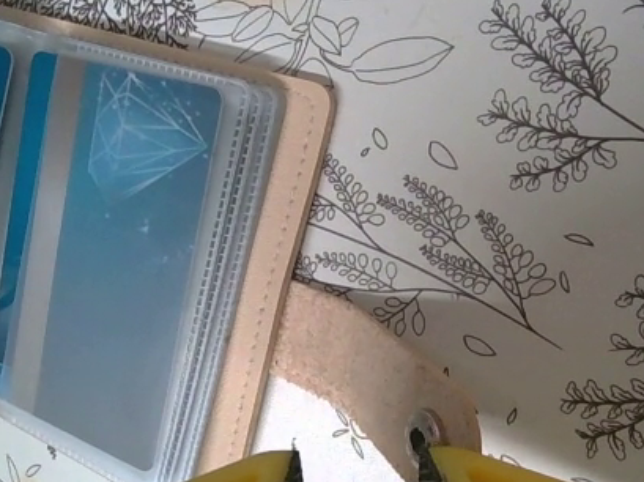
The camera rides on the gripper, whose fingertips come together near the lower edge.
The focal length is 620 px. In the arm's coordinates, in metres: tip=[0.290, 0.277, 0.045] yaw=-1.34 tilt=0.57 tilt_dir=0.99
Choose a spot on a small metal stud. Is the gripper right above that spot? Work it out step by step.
Small metal stud: pixel (427, 426)
Spot straight below the gripper: (415, 423)
Offset right in the image ≈ 0.003 m
Offset up in the image ≈ 0.000 m
Image right, in the arm's axes = (cos(yaw), sin(yaw)) = (cos(-1.34), sin(-1.34)) = (0.229, -0.973)
Image up, in the arm's axes = (-sin(yaw), cos(yaw)) = (0.973, 0.229)
Move = offset right · image right + offset up · image up = 0.003 · (0.229, -0.973) + 0.000 · (0.973, 0.229) = (0.001, -0.003) m
Goal = tip + move = (0.290, 0.277) + (0.001, -0.003) = (0.291, 0.274) m
Length of the move = √(0.001² + (-0.003)²) = 0.003 m
Lined up (within 0.02 m)? 0.003 < 0.02, so yes
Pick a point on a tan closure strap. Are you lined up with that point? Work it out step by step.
Tan closure strap: pixel (350, 375)
Spot straight below the gripper: (415, 423)
Offset right in the image ≈ -0.016 m
Offset up in the image ≈ 0.007 m
Image right, in the arm's axes = (cos(yaw), sin(yaw)) = (cos(-1.34), sin(-1.34)) = (0.229, -0.973)
Image up, in the arm's axes = (-sin(yaw), cos(yaw)) = (0.973, 0.229)
Move = offset right · image right + offset up · image up = -0.016 · (0.229, -0.973) + 0.007 · (0.973, 0.229) = (0.003, 0.017) m
Goal = tip + move = (0.290, 0.277) + (0.003, 0.017) = (0.293, 0.294) m
Length of the move = √(0.003² + 0.017²) = 0.017 m
Lined up (within 0.02 m)? 0.017 < 0.02, so yes
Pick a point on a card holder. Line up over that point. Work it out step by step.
Card holder: pixel (115, 244)
Spot straight below the gripper: (415, 423)
Offset right in the image ≈ -0.068 m
Offset up in the image ≈ 0.033 m
Image right, in the arm's axes = (cos(yaw), sin(yaw)) = (cos(-1.34), sin(-1.34)) = (0.229, -0.973)
Image up, in the arm's axes = (-sin(yaw), cos(yaw)) = (0.973, 0.229)
Move = offset right · image right + offset up · image up = -0.068 · (0.229, -0.973) + 0.033 · (0.973, 0.229) = (0.017, 0.074) m
Goal = tip + move = (0.290, 0.277) + (0.017, 0.074) = (0.307, 0.351) m
Length of the move = √(0.017² + 0.074²) = 0.076 m
Lined up before the move (within 0.02 m)? 0.076 ≥ 0.02, so no
